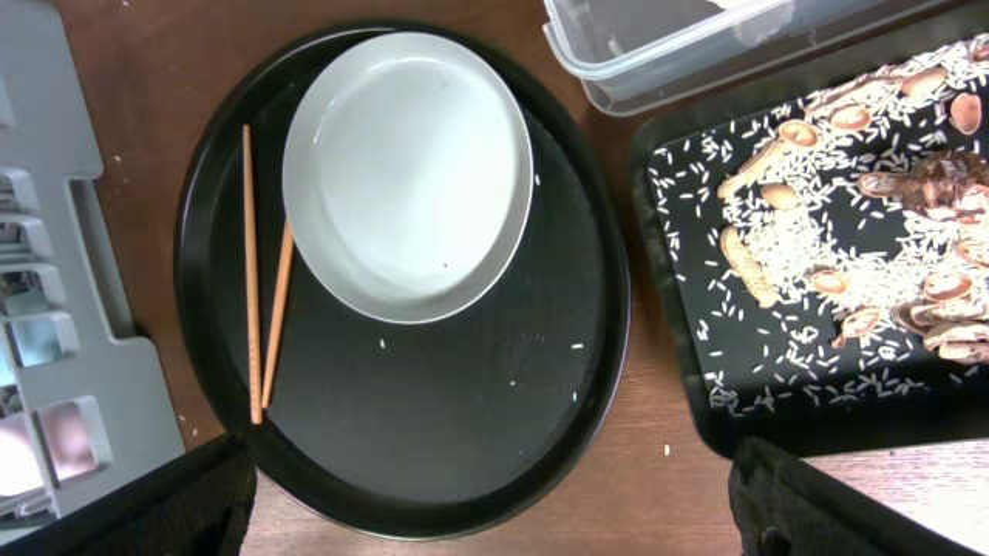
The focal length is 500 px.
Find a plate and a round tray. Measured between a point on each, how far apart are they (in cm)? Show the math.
Plate: at (407, 169), depth ≈ 34.5 cm
Round tray: at (430, 425), depth ≈ 36.3 cm
Gap in the image plane ≈ 18.2 cm
Depth gap = 36.3 − 34.5 = 1.8 cm
Straight-line distance = √(gap in the image plane² + depth gap²) = √(18.2² + 1.8²) = 18.3 cm
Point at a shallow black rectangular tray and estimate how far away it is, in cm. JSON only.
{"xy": [943, 416], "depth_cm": 24.4}
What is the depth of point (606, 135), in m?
0.302
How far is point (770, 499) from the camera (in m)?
0.081
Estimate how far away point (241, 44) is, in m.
0.390
